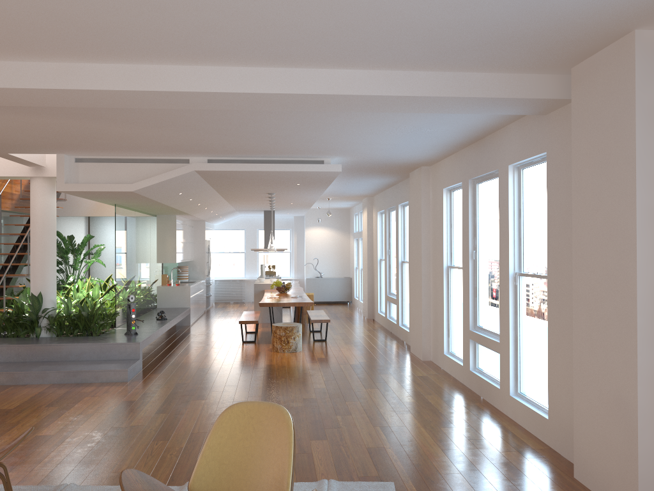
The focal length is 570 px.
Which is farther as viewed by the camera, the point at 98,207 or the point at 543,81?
the point at 98,207

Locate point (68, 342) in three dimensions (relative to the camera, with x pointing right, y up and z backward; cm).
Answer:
(-335, -125, -734)

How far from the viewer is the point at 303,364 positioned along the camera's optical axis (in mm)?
7706

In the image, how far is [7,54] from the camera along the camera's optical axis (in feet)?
11.7

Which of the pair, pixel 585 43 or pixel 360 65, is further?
pixel 360 65

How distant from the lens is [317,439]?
4.66 metres

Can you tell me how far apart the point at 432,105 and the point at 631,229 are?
166 centimetres

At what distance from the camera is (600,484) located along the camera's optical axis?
356cm

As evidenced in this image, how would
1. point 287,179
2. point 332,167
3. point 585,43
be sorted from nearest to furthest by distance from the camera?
1. point 585,43
2. point 332,167
3. point 287,179

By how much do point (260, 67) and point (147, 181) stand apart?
348 cm

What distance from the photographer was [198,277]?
46.2ft

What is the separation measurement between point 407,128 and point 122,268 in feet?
18.6

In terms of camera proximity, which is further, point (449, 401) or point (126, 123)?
point (449, 401)

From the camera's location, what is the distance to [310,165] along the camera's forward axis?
7.01 meters

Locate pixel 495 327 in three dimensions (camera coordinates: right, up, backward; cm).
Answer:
(172, -83, -578)

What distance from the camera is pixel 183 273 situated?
13284mm

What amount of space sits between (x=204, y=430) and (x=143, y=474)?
222cm

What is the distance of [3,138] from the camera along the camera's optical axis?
18.9 feet

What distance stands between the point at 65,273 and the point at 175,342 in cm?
315

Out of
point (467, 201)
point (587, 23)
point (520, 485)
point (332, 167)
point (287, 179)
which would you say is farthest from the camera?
point (287, 179)

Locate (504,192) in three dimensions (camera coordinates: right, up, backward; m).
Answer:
(1.67, 0.50, -5.33)

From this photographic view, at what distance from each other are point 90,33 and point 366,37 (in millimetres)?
1575

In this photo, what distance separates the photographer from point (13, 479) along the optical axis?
3.88 meters
